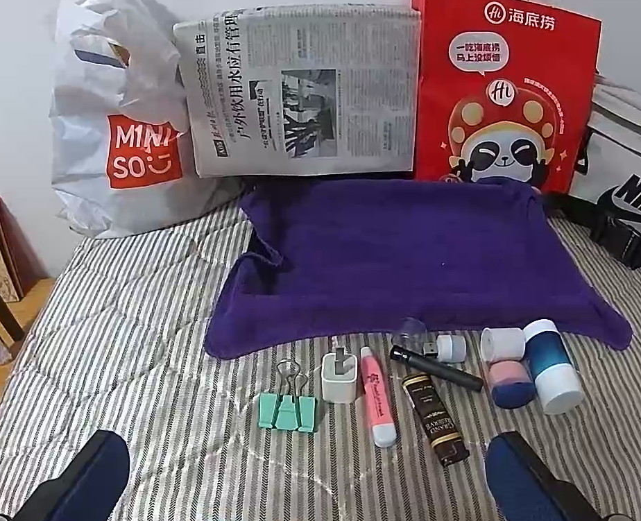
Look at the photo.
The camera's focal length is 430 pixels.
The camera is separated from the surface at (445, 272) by 42cm.
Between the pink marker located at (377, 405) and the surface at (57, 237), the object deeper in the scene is the surface at (57, 237).
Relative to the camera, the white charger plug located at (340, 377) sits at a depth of 30cm.
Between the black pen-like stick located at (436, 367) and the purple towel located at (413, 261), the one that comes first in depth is the black pen-like stick.
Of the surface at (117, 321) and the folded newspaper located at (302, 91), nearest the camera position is the surface at (117, 321).
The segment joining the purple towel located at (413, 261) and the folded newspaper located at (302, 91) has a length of 23cm.
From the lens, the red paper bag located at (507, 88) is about 44cm away.
